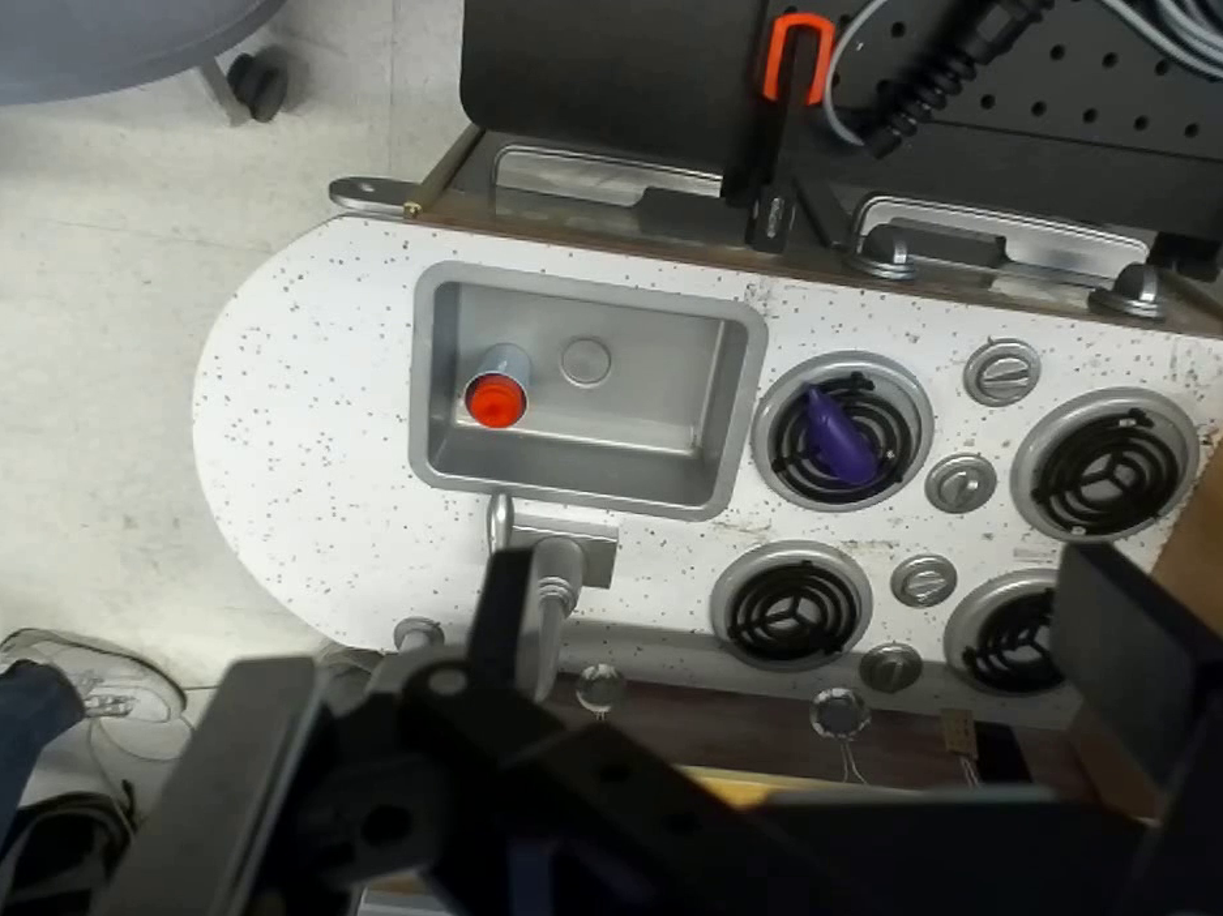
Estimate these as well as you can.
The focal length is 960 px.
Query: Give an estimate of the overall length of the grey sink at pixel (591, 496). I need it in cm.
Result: I'd say 25.3 cm.
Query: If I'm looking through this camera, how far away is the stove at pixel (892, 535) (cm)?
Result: Depth: 77.5 cm.
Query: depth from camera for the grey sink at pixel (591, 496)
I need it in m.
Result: Close to 0.754 m.
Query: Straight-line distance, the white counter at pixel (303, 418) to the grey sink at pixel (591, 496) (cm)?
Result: roughly 22.9 cm
